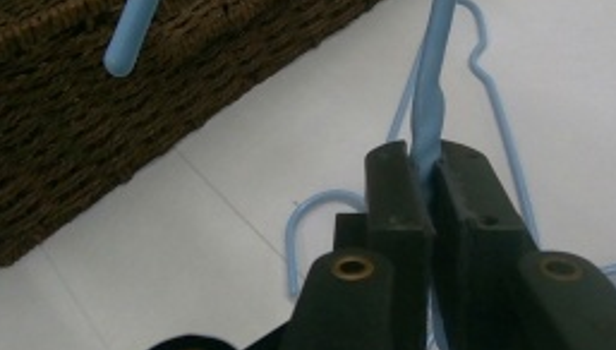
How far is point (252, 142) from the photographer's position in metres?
0.329

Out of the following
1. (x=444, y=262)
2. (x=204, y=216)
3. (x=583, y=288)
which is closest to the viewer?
(x=583, y=288)

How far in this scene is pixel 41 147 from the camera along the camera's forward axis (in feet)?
0.935

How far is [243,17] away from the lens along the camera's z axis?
12.15 inches

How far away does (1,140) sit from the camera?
0.267 meters

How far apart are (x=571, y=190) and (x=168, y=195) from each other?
228mm

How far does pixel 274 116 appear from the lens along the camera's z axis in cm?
33.7

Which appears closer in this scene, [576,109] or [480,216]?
[480,216]

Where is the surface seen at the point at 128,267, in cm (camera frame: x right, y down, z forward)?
(-9.6, 5.0, 29.7)

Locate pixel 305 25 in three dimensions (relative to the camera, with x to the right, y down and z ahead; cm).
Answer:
(-0.1, -10.0, 34.9)

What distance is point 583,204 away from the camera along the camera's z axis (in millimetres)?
261

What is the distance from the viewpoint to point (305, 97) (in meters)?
0.342

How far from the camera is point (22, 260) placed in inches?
12.33

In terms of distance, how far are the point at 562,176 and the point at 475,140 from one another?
0.052m

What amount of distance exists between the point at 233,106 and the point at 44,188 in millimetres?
117

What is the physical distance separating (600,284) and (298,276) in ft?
0.708

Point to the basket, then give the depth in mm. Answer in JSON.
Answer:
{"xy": [106, 113], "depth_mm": 298}

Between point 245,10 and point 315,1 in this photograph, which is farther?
point 315,1
